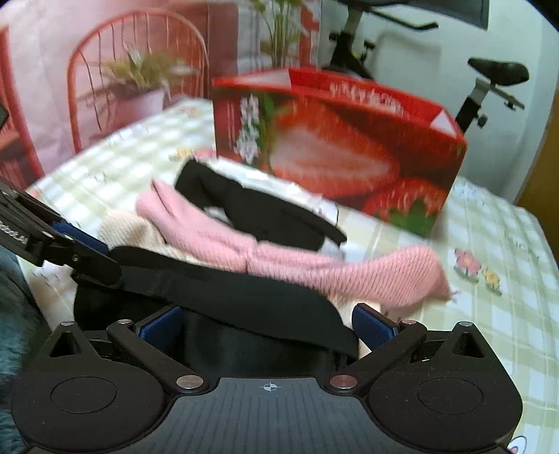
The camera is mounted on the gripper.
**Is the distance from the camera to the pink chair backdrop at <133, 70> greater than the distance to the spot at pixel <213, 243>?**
yes

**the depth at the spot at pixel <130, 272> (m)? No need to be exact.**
Around 0.18 m.

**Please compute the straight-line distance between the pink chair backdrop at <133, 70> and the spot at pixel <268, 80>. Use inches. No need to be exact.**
About 16 in, straight-line.

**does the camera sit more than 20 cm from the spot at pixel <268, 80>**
yes

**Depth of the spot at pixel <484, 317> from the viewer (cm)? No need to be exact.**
19 cm from the camera.

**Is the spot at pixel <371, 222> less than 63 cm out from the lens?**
yes

